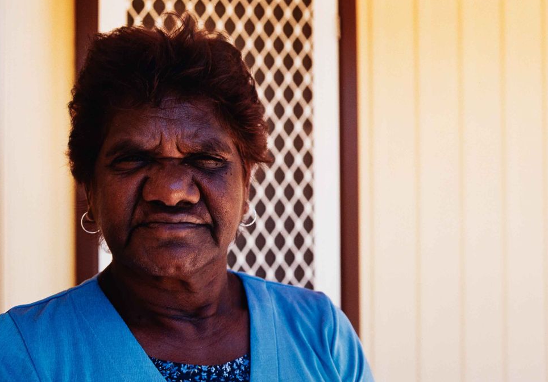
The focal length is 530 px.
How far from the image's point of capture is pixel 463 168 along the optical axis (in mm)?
2444

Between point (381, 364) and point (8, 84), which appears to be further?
point (381, 364)

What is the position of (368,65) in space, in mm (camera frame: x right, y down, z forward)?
(428, -568, 2418)

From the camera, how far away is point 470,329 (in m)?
2.39

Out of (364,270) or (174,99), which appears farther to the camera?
(364,270)

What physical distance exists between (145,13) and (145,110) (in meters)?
0.97

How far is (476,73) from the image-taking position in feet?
7.96

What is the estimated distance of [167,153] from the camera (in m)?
1.49

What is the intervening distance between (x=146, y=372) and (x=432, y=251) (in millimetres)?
1432

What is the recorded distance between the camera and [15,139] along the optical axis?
184cm

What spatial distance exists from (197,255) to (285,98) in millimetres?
1116

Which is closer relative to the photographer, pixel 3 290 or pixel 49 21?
pixel 3 290

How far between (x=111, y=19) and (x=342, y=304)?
5.17ft

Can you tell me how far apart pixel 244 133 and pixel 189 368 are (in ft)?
2.32

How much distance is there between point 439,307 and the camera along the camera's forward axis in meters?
2.41

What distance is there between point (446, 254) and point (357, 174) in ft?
1.79

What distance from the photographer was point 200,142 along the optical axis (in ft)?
4.96

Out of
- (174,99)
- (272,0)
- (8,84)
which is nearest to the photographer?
(174,99)

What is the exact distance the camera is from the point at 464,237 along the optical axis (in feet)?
7.94

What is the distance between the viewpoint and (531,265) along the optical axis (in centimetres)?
239

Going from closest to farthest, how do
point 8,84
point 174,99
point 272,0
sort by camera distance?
1. point 174,99
2. point 8,84
3. point 272,0

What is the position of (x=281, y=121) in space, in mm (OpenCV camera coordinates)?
(32, -313, 2401)

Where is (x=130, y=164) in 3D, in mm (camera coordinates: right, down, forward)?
(-400, -74, 1487)
